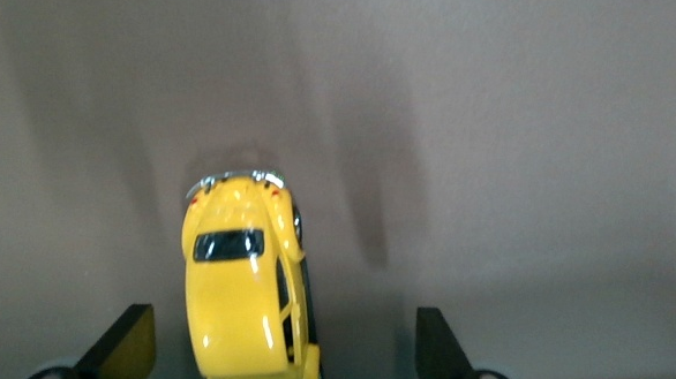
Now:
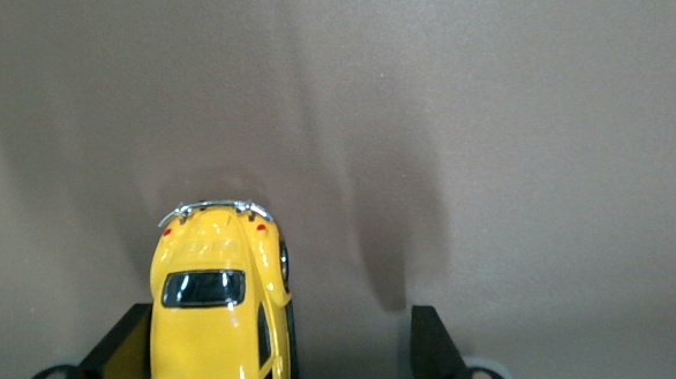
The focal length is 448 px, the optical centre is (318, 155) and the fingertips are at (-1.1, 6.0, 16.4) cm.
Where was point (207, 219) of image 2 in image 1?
[228, 188]
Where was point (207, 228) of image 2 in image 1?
[228, 196]
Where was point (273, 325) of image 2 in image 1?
[290, 277]
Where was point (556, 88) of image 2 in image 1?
[548, 68]
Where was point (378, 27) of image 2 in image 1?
[387, 17]
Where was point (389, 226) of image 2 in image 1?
[388, 195]
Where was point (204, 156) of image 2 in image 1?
[223, 133]
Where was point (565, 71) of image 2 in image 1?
[556, 53]
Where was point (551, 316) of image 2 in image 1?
[546, 273]
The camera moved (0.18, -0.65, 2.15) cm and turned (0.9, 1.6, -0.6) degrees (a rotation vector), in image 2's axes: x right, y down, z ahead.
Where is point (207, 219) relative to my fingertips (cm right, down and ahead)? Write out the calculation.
Match in image 1: (228, 188)
Lens distortion: small
Corrected for the turn = (228, 188) rotated by (-0.9, -1.6, 0.6) degrees = (214, 194)
Disparity in y = 194 - 219 = -25 px
Pixels from centre = 194 - 155 = 39 px
Depth = (focal length * move down - pixels from centre * move ahead) / disparity = (448 * (-0.65) - 39 * 2.15) / (-25) = (-291.2 - 83.85) / (-25) = -375.05 / (-25) = 15.0 cm
Right of the camera = (x - centre x) * depth / focal length = (207 - 318) * 15.0 / 448 = -3.7 cm
Down from the camera = (y - centre y) * depth / focal length = (219 - 155) * 15.0 / 448 = 2.1 cm
From the fingertips = (right, down, depth) - fingertips = (-3.7, 2.1, 15.0) - (-1.1, 6.0, 16.4) = (-2.6, -3.9, -1.4) cm
Between the fingers? no
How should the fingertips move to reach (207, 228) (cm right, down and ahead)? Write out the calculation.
Match in image 1: (228, 196)
Lens distortion: small
Corrected for the turn = (228, 196) rotated by (-0.9, -1.6, 0.6) degrees = (214, 202)
Disparity in y = 202 - 228 = -26 px
Pixels from centre = 202 - 155 = 47 px
Depth = (focal length * move down - pixels from centre * move ahead) / disparity = (448 * (-0.65) - 47 * 2.15) / (-26) = (-291.2 - 101.05) / (-26) = -392.25 / (-26) = 15.1 cm
Right of the camera = (x - centre x) * depth / focal length = (207 - 318) * 15.1 / 448 = -3.7 cm
Down from the camera = (y - centre y) * depth / focal length = (228 - 155) * 15.1 / 448 = 2.5 cm
From the fingertips = (right, down, depth) - fingertips = (-3.7, 2.5, 15.1) - (-1.1, 6.0, 16.4) = (-2.6, -3.5, -1.3) cm
Between the fingers? no
